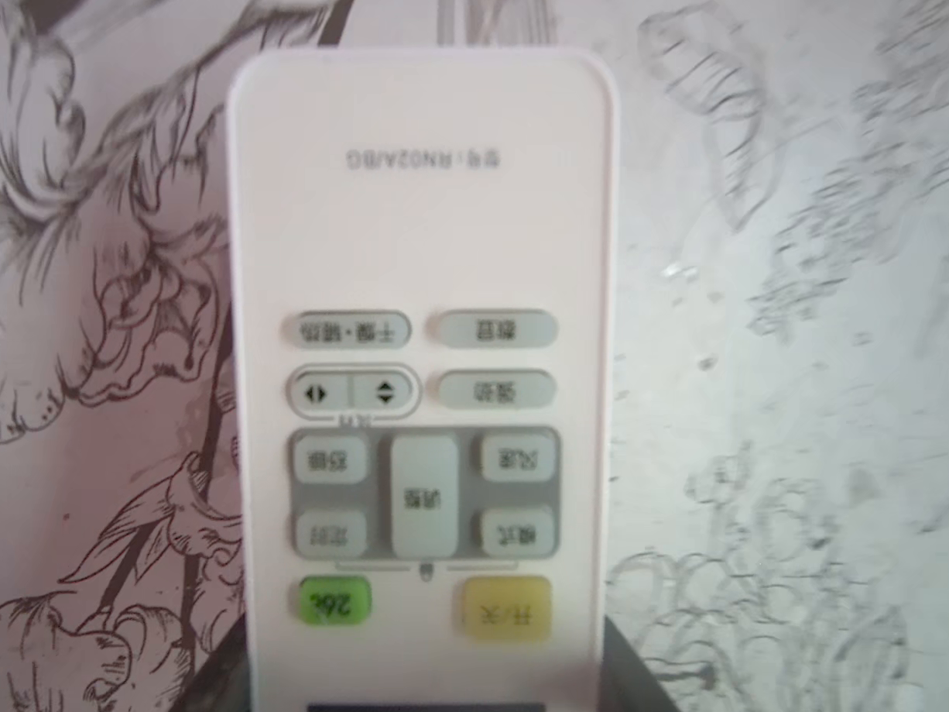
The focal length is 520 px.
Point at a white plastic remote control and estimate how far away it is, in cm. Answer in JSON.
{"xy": [424, 170], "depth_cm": 7.2}
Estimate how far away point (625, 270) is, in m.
0.16
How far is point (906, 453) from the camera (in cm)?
17.3
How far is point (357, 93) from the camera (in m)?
0.07
